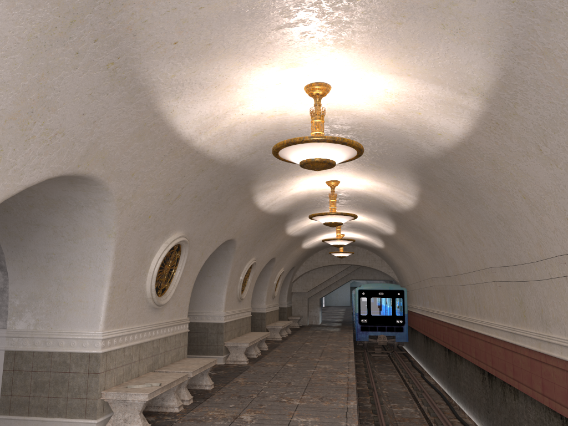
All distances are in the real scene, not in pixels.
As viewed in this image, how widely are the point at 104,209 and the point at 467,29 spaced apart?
13.7ft

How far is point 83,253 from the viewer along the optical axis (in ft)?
20.0

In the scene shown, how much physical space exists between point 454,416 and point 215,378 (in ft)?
18.2

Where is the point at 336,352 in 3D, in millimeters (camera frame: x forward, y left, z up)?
(14301, -1540, -4056)

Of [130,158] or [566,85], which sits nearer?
[566,85]

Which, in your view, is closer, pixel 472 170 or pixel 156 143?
pixel 156 143

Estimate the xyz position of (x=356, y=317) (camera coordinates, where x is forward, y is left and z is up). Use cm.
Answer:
(2077, -306, -441)

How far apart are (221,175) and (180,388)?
3.37 m

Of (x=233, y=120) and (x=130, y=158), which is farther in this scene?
(x=233, y=120)

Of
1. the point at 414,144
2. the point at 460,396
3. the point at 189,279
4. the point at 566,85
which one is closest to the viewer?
the point at 566,85

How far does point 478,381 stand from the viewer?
1025 cm

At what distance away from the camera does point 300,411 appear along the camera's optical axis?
7214mm

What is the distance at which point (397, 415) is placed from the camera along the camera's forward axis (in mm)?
11714

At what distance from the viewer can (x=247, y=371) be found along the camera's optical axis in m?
10.8

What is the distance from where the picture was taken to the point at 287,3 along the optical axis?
154 inches

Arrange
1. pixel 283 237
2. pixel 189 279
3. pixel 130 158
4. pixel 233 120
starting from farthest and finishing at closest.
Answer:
1. pixel 283 237
2. pixel 189 279
3. pixel 233 120
4. pixel 130 158

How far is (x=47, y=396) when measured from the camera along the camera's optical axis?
605cm

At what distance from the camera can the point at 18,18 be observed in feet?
9.99

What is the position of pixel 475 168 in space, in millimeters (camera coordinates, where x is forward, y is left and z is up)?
(6226, -2419, 565)

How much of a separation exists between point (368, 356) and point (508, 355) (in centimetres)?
1364

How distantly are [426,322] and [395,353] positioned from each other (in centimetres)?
495

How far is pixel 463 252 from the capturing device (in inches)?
376

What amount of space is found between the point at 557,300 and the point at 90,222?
5669 millimetres
